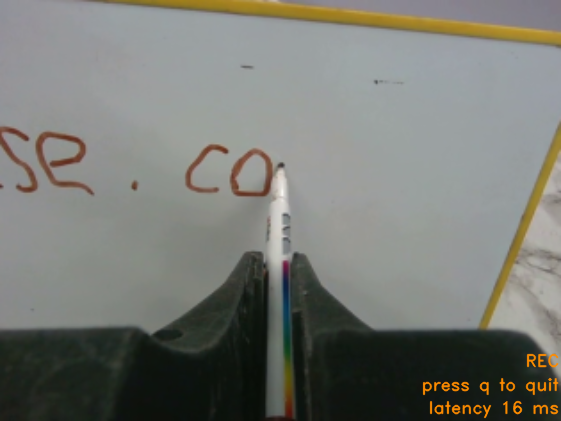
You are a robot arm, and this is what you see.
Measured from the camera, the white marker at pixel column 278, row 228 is 15.3 cm away.
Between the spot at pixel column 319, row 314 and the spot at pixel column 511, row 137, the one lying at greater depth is the spot at pixel column 511, row 137.
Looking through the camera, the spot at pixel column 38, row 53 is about 16.5 cm away.
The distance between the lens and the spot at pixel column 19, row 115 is 17.6 cm.
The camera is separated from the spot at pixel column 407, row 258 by 22.2 cm.
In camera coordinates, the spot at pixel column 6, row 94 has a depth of 17.1 cm.
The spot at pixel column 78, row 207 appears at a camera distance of 19.7 cm.
